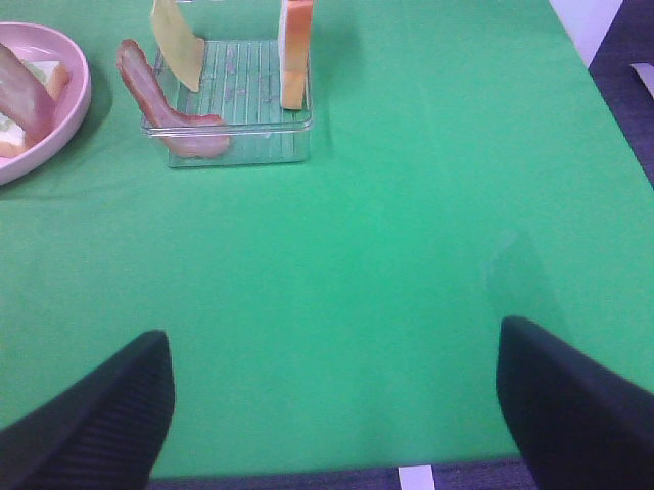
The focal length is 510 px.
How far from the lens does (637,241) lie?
395 millimetres

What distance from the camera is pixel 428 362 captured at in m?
0.34

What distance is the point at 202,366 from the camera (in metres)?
0.34

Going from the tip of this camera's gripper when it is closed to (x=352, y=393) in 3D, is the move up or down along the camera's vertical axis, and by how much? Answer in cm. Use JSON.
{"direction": "down", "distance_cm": 7.7}

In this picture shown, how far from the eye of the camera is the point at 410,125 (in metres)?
0.47

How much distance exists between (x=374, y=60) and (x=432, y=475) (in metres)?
0.38

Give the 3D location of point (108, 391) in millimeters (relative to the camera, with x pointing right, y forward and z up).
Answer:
(-38, 89, -29)

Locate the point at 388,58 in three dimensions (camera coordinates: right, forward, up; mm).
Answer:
(63, 519, 170)

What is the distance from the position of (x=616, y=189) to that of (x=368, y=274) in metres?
0.22

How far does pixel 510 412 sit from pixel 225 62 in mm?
472

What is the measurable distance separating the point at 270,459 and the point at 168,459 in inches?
2.41

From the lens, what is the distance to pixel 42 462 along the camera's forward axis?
6.9cm

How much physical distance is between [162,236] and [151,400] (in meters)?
0.31

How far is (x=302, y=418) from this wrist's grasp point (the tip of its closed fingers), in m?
0.22

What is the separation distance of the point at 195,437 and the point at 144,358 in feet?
0.79

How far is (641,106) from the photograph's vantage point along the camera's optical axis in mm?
1598

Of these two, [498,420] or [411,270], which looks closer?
[498,420]

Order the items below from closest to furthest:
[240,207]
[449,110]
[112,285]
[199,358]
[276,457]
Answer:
[276,457]
[199,358]
[112,285]
[240,207]
[449,110]

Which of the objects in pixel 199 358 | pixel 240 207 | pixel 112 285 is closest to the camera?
pixel 199 358

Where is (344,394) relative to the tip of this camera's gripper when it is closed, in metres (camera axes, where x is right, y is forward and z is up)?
(0.011, 0.210, -0.077)

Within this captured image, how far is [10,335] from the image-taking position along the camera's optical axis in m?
0.35

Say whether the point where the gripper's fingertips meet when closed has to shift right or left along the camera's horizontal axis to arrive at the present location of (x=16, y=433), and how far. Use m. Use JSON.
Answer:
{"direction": "left", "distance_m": 0.046}

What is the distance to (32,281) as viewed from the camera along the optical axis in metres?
0.38

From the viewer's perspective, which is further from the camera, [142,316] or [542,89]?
[542,89]

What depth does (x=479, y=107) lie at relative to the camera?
479 millimetres

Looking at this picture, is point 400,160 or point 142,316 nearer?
point 142,316

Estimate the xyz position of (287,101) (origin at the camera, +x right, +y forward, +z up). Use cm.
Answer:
(-3.5, 46.2, 11.3)
